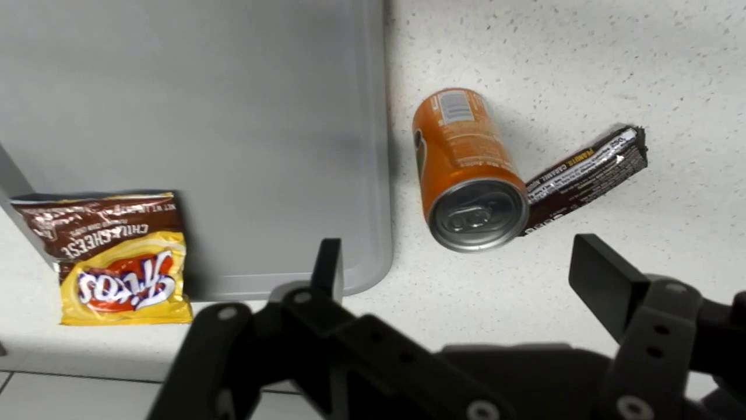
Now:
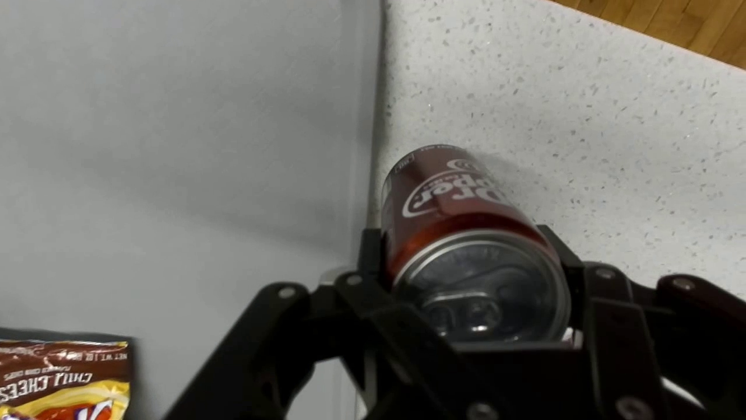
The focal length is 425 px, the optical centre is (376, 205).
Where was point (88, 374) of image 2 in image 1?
[144, 225]
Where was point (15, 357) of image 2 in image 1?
[76, 215]
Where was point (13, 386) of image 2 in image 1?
[80, 241]
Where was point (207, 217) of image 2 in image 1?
[223, 50]
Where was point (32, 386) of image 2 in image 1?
[97, 240]
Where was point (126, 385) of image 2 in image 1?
[179, 235]
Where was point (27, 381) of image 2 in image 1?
[91, 236]
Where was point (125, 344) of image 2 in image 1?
[171, 195]
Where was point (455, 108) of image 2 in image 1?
out of view
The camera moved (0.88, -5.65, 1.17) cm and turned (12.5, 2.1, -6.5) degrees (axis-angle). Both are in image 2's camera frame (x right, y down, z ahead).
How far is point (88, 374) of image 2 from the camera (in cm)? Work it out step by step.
Match in image 1: (144, 225)
Lens distortion: small
Corrected for the turn = (144, 225) rotated by (-12.5, -2.1, 6.5) degrees = (110, 292)
Parallax in y = 292 - 374 = -82 px
Pixels from centre = 292 - 205 = 87 px
Depth = (focal length · move down - pixels from centre · move ahead) / parallax = (425 · (-5.65) - 87 · 1.17) / (-82) = (-2401.25 - 101.79) / (-82) = -2503.04 / (-82) = 30.5 cm
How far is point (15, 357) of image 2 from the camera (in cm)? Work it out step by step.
Match in image 1: (76, 215)
Lens distortion: small
Corrected for the turn = (76, 215) rotated by (-12.5, -2.1, 6.5) degrees = (41, 274)
Parallax in y = 274 - 357 = -83 px
Pixels from centre = 274 - 205 = 69 px
Depth = (focal length · move down - pixels from centre · move ahead) / parallax = (425 · (-5.65) - 69 · 1.17) / (-83) = (-2401.25 - 80.73) / (-83) = -2481.98 / (-83) = 29.9 cm
